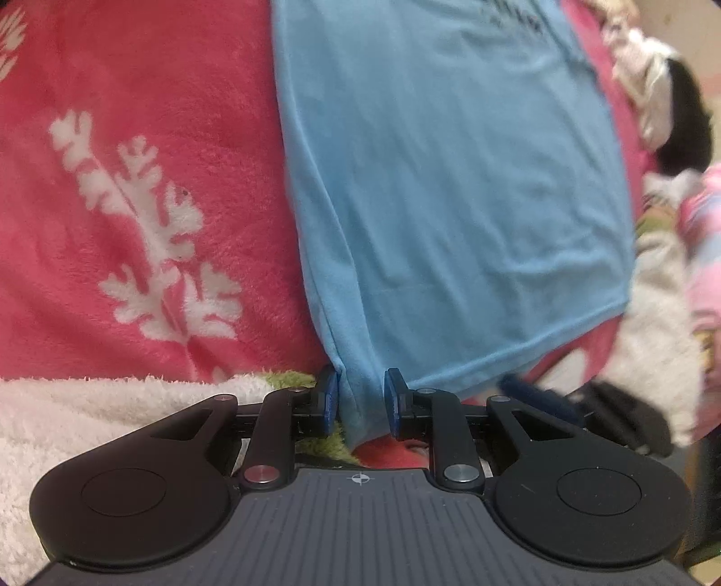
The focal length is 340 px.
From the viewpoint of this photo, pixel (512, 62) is 23.4 centimeters away.
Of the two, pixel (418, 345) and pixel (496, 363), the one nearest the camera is pixel (418, 345).
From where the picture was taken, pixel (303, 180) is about 16.3 centimeters away.
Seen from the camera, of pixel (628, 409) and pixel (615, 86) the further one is pixel (615, 86).
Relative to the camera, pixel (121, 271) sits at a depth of 13.7 centimeters.
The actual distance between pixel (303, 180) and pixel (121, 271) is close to 10.5 centimeters.
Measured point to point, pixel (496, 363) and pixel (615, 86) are 59.8 centimeters apart.
